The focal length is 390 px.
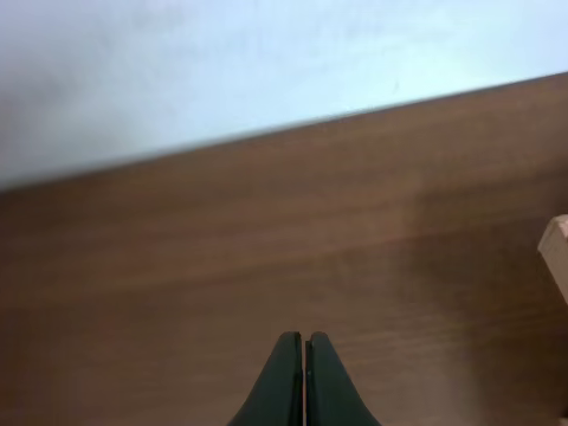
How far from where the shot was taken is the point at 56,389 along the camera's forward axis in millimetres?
390

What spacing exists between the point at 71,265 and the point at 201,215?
0.153m

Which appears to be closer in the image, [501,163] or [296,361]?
[296,361]

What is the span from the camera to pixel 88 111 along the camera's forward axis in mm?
375

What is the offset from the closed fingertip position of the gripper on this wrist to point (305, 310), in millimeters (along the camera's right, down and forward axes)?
(16, 59, 271)

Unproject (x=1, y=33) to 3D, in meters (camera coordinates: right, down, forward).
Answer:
(-0.199, -0.127, 0.285)

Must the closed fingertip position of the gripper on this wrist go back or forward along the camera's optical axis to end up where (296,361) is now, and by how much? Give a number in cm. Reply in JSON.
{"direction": "back", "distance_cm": 1.9}

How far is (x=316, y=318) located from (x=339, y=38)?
250 millimetres

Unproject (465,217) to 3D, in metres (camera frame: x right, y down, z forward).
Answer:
(0.178, 0.004, 0.363)

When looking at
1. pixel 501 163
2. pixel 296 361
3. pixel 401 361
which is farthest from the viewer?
pixel 501 163

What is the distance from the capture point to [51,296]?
0.425 m

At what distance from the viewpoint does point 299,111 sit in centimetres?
41.2

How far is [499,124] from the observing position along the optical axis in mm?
387

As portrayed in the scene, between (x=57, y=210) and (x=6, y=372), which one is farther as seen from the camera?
(x=57, y=210)

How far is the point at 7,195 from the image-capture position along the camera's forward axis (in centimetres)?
48.1

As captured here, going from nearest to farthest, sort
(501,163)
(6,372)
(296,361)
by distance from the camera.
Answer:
(296,361), (501,163), (6,372)

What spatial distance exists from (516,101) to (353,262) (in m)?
0.247

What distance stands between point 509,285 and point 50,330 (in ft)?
1.500

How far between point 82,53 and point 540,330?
444mm

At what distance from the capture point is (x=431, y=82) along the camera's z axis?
1.266 feet

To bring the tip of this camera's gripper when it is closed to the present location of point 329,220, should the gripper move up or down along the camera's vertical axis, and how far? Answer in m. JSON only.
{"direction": "up", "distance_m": 0.026}

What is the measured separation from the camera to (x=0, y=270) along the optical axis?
1.469ft

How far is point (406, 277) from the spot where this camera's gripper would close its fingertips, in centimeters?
28.5

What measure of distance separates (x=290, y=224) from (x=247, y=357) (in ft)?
0.444

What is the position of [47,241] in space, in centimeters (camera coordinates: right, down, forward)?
(-26.4, 3.3, 44.8)

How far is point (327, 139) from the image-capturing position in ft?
1.383

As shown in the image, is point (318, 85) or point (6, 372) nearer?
point (318, 85)
